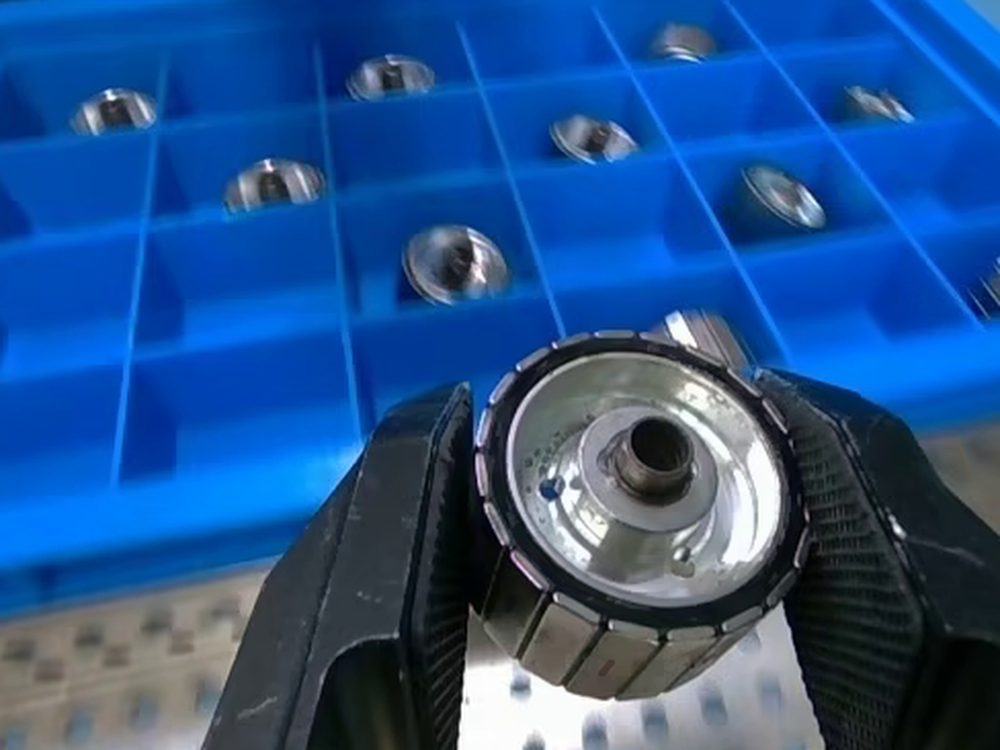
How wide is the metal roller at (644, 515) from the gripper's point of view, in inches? About 1.3in.
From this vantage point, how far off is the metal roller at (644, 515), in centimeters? About 7.5cm.
